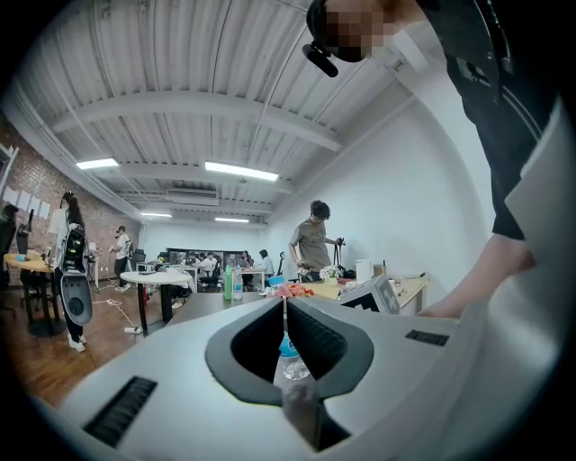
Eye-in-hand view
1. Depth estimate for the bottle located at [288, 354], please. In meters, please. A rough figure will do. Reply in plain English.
From where the picture was taken, the bottle located at [288, 354] is about 0.3 meters away.
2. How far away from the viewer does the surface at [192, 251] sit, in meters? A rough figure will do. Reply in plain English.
The surface at [192, 251] appears at a camera distance of 4.4 meters.
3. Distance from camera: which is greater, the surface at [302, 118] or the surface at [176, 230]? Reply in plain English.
Ranking the surface at [302, 118] and the surface at [176, 230] by depth, the farther comes out as the surface at [176, 230].
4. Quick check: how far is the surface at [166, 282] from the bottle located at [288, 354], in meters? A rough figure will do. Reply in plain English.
The distance of the surface at [166, 282] from the bottle located at [288, 354] is about 1.9 meters.
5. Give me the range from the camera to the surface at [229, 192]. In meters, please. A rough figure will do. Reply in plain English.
The surface at [229, 192] sits 4.0 meters from the camera.
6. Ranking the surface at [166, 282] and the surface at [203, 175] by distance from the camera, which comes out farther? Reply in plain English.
Seen from the camera, of the surface at [166, 282] and the surface at [203, 175] the further one is the surface at [203, 175].
